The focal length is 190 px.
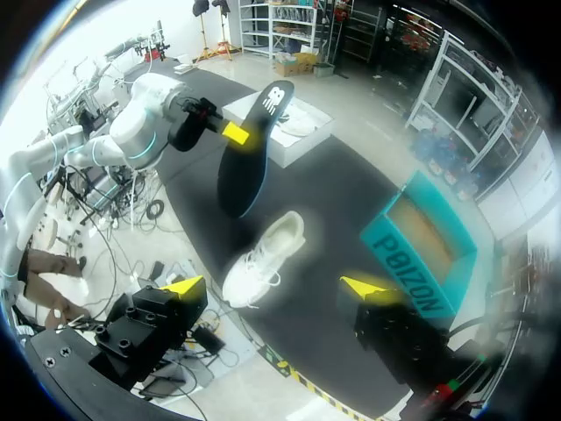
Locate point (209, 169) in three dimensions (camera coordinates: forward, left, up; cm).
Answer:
(64.7, 24.1, 15.9)

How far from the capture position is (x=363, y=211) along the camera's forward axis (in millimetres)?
572

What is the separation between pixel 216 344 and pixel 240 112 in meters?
1.284

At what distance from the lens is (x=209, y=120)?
28.0 centimetres

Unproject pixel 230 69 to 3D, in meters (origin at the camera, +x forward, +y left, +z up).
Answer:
(2.891, 0.898, 2.927)

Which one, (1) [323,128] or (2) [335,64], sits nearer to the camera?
(1) [323,128]

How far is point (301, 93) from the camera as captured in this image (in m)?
2.320

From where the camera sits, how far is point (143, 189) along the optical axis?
151.9cm

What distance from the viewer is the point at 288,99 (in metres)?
0.263

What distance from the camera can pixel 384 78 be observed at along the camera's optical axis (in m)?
2.813

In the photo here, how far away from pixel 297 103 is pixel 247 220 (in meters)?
0.550

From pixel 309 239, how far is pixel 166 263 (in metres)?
1.202

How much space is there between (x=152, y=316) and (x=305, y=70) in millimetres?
3728

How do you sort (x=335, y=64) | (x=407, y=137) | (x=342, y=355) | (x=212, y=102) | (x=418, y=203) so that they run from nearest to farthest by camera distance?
1. (x=342, y=355)
2. (x=418, y=203)
3. (x=212, y=102)
4. (x=407, y=137)
5. (x=335, y=64)

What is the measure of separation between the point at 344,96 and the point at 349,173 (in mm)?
2502

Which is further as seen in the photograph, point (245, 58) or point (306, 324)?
point (245, 58)

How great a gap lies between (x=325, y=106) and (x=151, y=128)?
7.933 ft

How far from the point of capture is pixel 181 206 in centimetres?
57.9

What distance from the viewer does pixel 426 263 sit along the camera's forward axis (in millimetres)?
477

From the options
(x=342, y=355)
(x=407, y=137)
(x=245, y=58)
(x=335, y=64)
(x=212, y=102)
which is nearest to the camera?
(x=342, y=355)

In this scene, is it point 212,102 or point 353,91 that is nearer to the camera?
point 212,102

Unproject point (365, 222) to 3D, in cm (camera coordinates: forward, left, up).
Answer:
(55.4, -29.8, -3.2)

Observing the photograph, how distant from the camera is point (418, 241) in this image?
51.5 cm
